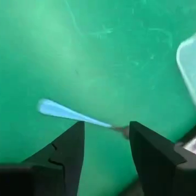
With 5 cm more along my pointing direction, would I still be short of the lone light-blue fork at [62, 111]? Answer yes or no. yes
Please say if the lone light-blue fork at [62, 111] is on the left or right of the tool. left
